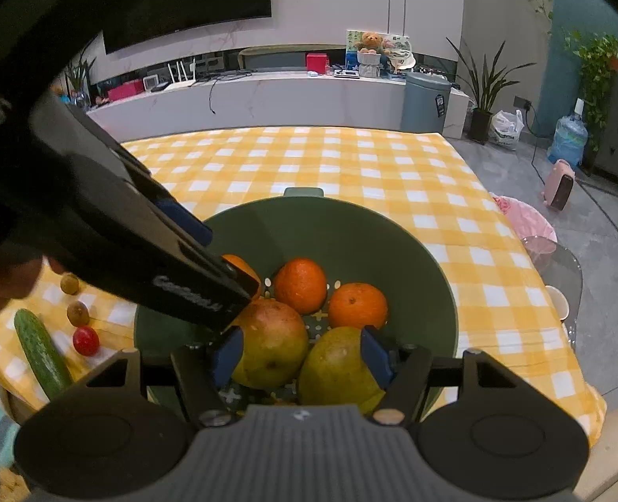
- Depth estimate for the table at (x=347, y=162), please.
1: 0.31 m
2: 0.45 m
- 2
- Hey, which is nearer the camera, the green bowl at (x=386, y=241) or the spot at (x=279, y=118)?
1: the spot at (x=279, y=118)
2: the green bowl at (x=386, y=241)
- 2
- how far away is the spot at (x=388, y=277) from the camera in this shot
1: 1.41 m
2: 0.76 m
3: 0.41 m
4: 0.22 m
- 4
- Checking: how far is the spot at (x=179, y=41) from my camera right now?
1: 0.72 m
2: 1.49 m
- 2
